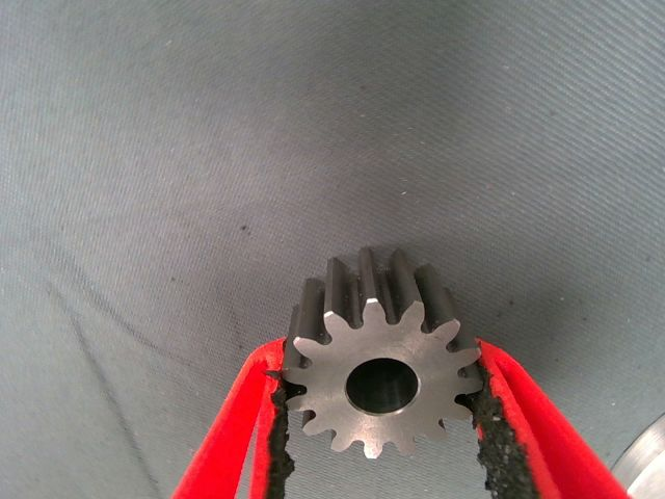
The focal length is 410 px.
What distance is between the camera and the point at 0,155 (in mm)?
90

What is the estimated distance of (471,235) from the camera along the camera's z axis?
0.100 m

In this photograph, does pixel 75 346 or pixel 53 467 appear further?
pixel 53 467

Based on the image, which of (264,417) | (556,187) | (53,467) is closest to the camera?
(264,417)

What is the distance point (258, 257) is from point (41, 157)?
0.175ft

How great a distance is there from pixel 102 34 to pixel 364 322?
3.05 inches

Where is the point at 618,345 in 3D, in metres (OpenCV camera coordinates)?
(0.079, 0.026, 0.114)

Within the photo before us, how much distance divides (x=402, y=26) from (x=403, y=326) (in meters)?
0.060

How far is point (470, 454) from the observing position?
13.2 centimetres

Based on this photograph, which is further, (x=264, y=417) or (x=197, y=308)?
(x=197, y=308)

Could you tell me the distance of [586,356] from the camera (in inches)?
4.55

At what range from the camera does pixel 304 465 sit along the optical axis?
13.4 cm

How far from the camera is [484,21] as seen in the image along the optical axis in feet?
0.268

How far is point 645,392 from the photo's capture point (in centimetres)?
12.1

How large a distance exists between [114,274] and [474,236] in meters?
0.091

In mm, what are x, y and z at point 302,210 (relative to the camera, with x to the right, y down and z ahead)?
(-9, -10, 96)

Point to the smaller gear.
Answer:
(378, 364)

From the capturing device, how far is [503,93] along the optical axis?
0.087 metres
